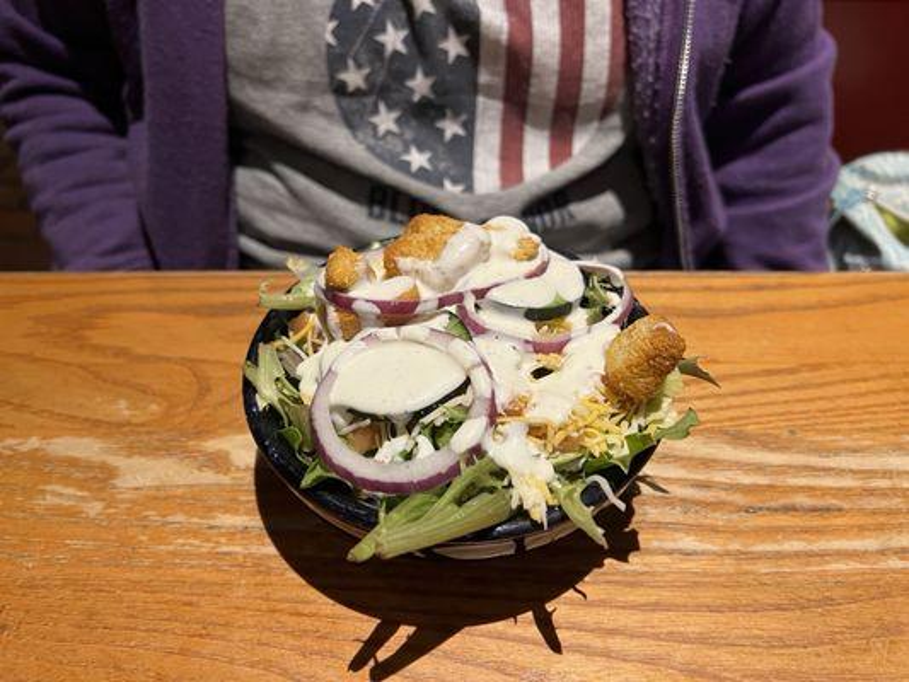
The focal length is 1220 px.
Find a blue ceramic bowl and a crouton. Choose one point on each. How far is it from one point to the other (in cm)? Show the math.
Blue ceramic bowl: at (365, 514), depth: about 40.5 cm
Crouton: at (642, 360), depth: about 42.1 cm
Difference across the image: about 10.7 cm
Depth difference = 42.1 - 40.5 = 1.6 cm
Distance = sqrt(difference across the image^2 + depth difference^2) = sqrt(10.7^2 + 1.6^2) = 10.8 cm
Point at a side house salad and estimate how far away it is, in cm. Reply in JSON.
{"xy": [466, 379], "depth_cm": 42.4}
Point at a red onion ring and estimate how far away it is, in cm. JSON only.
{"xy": [422, 302], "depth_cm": 45.4}
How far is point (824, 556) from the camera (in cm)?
45.2
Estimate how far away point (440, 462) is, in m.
0.408
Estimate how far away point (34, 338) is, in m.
0.567
